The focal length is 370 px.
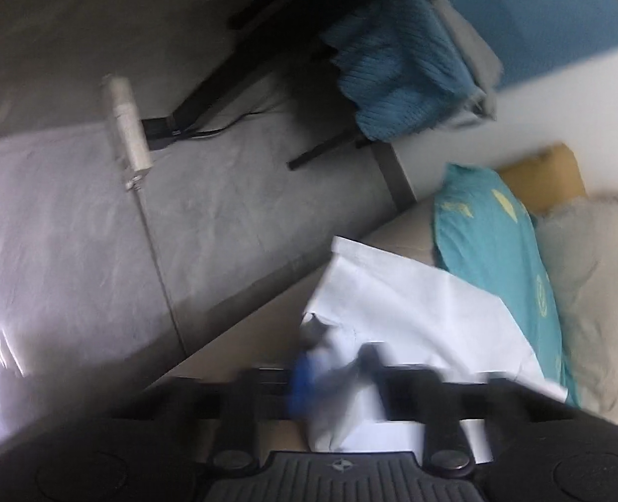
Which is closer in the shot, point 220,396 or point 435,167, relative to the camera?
point 220,396

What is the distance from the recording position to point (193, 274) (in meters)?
0.605

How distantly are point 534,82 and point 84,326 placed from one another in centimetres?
113.0

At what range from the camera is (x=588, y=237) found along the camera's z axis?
677 mm

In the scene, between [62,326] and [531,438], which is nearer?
[531,438]

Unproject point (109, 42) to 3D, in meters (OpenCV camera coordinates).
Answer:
(-0.473, -0.480, 0.668)

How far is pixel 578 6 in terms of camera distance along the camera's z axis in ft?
2.022

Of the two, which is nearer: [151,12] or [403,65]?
[403,65]

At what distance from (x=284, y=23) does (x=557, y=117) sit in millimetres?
796

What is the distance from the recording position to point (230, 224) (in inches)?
27.72

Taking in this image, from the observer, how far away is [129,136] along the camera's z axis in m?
0.575

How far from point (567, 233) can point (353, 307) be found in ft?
2.561

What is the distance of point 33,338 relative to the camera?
0.383 m

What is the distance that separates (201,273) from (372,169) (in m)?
0.734

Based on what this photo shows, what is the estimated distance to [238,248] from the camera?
0.693 metres

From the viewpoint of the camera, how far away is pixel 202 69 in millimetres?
836

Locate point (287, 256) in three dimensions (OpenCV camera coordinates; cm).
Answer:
(-4.4, 1.2, 76.8)

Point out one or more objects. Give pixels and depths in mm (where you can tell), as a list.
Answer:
- shirt (413, 303)
- power strip (127, 125): 574 mm
